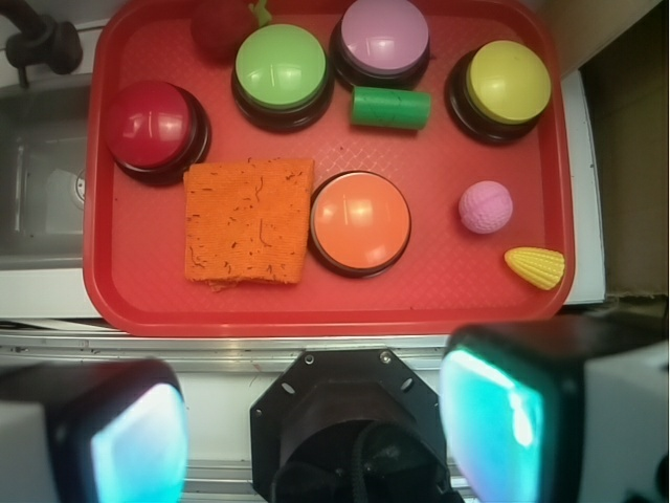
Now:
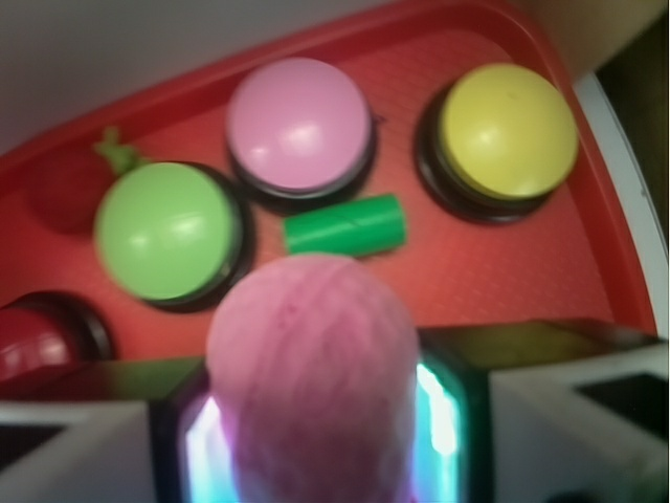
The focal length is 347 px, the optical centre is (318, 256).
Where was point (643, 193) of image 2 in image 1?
[592, 166]
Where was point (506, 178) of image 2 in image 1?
[498, 104]
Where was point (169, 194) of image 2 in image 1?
[293, 44]
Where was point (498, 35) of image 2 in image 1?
[523, 32]
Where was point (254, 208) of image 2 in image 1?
[335, 81]
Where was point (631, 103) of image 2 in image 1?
[601, 106]
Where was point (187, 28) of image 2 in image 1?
out of view
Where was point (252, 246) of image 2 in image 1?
[327, 102]
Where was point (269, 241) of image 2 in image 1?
[337, 105]
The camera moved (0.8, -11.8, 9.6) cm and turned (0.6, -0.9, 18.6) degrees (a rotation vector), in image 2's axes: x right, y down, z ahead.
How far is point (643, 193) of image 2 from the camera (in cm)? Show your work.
Match in image 1: (592, 166)
Lens distortion: too large to triangulate
Depth ≈ 20.4 cm
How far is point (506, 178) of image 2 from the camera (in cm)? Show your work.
Match in image 1: (498, 104)
Lens distortion: too large to triangulate
Depth ≈ 16.7 cm
